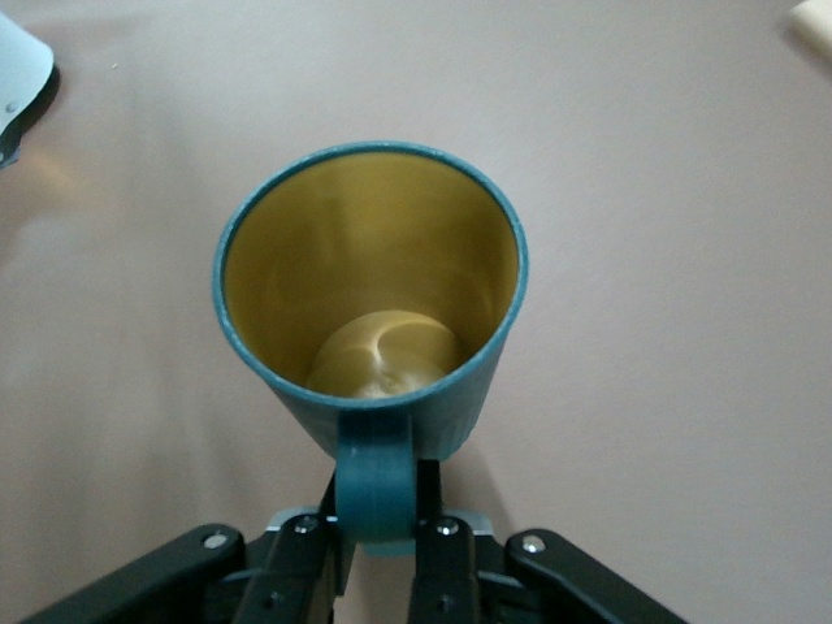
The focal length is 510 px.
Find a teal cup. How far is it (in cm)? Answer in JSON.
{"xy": [371, 269], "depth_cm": 18.1}
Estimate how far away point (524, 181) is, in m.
0.326
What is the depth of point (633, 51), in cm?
35.4
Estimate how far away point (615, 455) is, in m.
0.245
